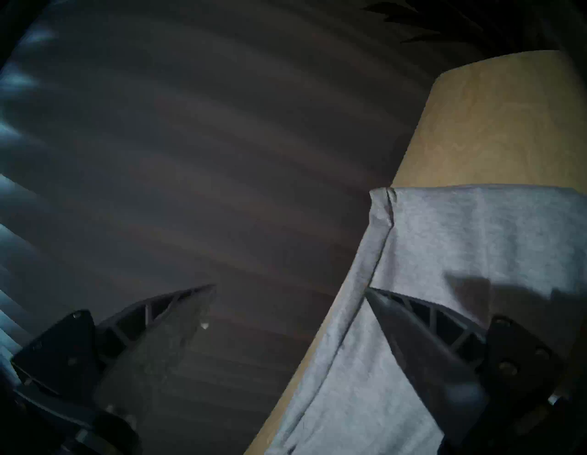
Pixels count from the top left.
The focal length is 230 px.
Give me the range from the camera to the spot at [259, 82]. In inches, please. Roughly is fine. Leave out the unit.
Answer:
27
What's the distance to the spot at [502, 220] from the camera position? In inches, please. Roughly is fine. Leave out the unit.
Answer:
5
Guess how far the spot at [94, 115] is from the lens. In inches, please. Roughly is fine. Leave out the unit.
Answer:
25
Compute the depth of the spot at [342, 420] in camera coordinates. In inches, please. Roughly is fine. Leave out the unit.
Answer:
8
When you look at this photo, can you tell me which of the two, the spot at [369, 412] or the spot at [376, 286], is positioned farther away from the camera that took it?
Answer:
spot at [376, 286]
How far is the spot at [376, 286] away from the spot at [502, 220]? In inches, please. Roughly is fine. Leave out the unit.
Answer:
6
